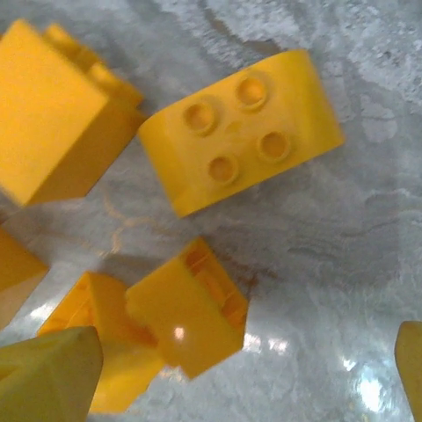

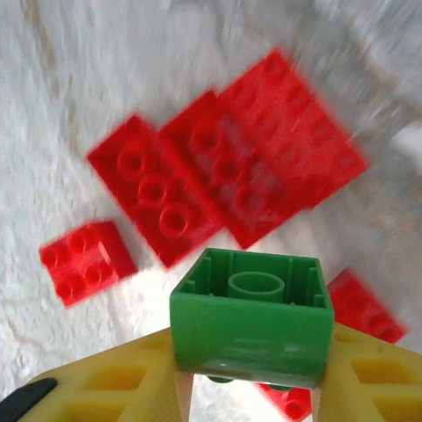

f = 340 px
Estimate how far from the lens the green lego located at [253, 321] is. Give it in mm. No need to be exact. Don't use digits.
Sixty-nine millimetres.
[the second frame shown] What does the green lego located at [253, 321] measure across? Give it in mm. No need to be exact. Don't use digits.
Thirty-three millimetres.
